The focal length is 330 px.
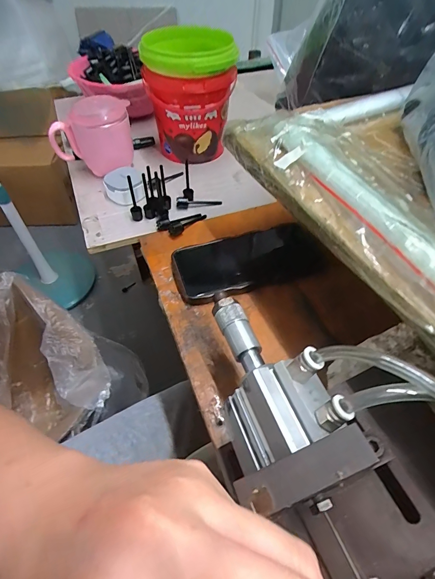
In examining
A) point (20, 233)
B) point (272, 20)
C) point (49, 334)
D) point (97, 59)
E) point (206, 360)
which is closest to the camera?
point (206, 360)

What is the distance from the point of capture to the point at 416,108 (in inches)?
11.07

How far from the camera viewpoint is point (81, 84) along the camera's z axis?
0.585 meters

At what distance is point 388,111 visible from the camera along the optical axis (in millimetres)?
334

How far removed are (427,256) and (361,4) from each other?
1.090 ft

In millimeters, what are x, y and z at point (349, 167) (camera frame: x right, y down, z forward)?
(102, -95, 257)

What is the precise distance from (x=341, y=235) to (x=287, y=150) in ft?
0.330

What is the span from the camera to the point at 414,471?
0.210m

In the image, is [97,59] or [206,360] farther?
[97,59]

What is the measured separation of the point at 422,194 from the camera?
0.244m

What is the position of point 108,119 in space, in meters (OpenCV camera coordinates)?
(-0.145, -0.226, 0.442)

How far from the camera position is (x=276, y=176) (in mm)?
276

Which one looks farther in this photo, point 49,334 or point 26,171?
point 26,171

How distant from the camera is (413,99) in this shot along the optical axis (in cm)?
29.1

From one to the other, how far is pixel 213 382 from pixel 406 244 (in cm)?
18.9

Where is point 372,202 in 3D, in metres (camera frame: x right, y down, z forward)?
(0.104, -0.059, 0.223)

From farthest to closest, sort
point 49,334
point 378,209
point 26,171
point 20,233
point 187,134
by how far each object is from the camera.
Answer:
point 26,171 → point 20,233 → point 49,334 → point 187,134 → point 378,209

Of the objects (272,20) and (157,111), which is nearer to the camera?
(157,111)

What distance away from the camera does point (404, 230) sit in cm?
20.2

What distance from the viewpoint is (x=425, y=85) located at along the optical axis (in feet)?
0.970

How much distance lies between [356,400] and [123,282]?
122.0 centimetres

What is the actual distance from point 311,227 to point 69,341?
0.574 meters

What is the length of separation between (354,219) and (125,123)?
1.228 feet
